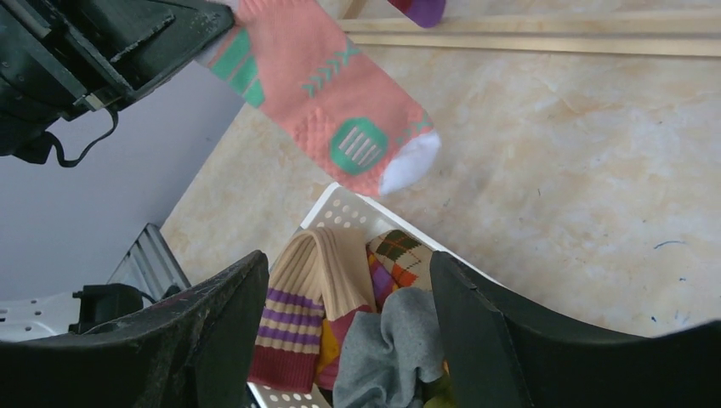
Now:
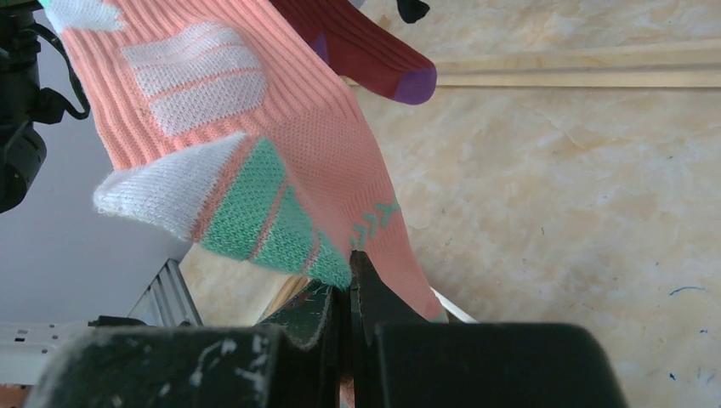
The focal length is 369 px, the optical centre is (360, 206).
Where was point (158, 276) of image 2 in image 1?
[137, 242]
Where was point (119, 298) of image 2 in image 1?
[97, 264]
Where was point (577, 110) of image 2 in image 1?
[573, 75]
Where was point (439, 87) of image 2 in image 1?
[434, 48]
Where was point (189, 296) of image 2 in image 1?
[174, 260]
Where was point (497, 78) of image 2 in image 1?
[495, 41]
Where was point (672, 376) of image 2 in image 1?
[653, 319]
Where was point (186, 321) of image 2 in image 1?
[174, 286]
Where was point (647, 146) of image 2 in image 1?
[639, 112]
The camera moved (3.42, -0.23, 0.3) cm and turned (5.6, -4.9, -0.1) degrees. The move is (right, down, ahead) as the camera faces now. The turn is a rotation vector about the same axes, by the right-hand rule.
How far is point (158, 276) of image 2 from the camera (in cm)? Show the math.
In image 1: (137, 242)
Lens distortion: small
Corrected for the turn = (137, 242) rotated by (-5.6, 4.9, 0.1) degrees = (175, 276)
Disparity in x = 175 − 158 = 17 px
Pixels from centre = 175 − 360 = -185 px
Depth = (focal length × move right − pixels from centre × move ahead) / disparity = (369 × 3.42 − (-185) × 0.3) / 17 = (1261.98 − (-55.5)) / 17 = 1317.48 / 17 = 77.5 cm
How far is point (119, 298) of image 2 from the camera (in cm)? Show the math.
In image 1: (97, 264)
Lens distortion: small
Corrected for the turn = (97, 264) rotated by (-5.6, 4.9, 0.1) degrees = (137, 297)
Disparity in x = 137 − 119 = 18 px
Pixels from centre = 137 − 360 = -223 px
Depth = (focal length × move right − pixels from centre × move ahead) / disparity = (369 × 3.42 − (-223) × 0.3) / 18 = (1261.98 − (-66.9)) / 18 = 1328.88 / 18 = 73.8 cm
